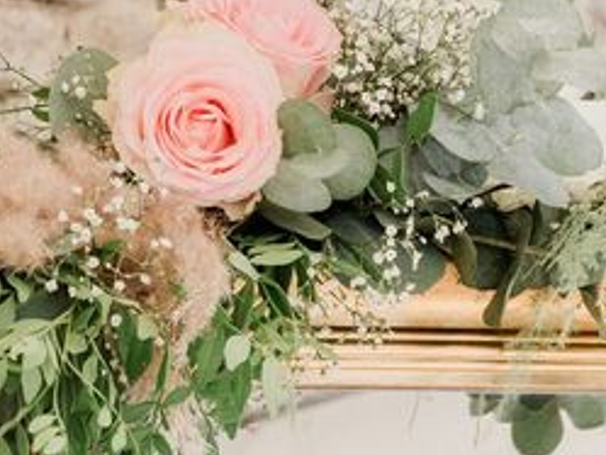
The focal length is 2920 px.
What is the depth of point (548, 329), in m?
1.32
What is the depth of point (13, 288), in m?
1.16
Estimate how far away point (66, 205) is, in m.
1.16
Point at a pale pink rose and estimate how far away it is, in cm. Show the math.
Position in the image: (198, 115)
Edges: (152, 45), (254, 195)
Size in pixels = √((254 - 152)² + (195 - 45)²) = 181 px
True size ≈ 7.2 cm
Distance = focal length · true size / size in pixels = 2920 · 7.2 / 181 = 116.2 cm
